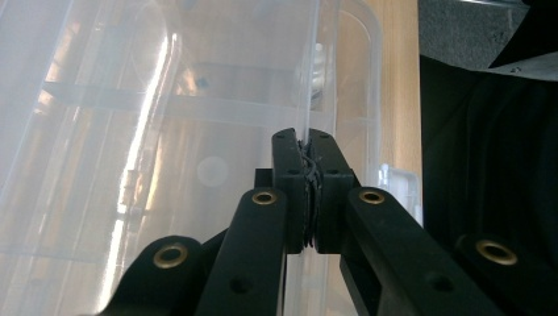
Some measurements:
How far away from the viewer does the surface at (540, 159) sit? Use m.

It's roughly 0.261 meters from the lens.

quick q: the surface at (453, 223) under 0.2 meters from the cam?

No

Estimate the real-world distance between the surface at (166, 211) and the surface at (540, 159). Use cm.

I get 34.1 centimeters.

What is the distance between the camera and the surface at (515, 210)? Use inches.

Close to 10.3 inches.

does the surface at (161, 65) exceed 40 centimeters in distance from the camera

No

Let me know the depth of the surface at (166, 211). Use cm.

It's 24.3 centimeters away.

